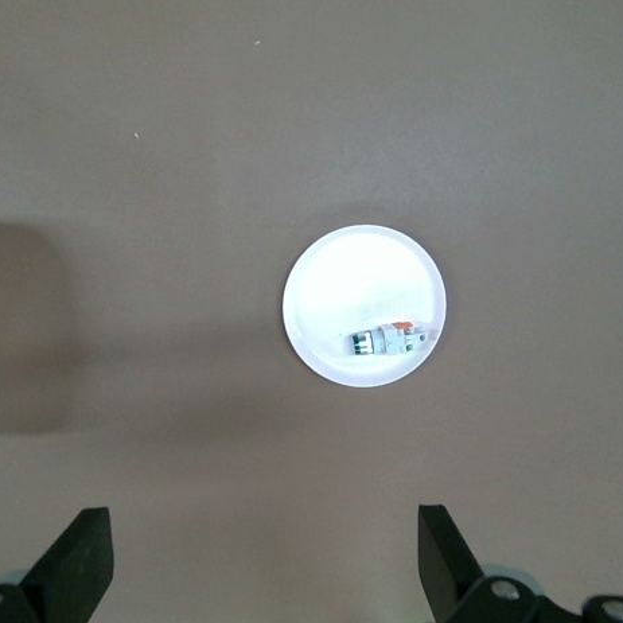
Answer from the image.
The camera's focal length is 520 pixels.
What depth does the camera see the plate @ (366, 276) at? Approximately 599 mm.
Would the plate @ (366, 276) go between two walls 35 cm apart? yes
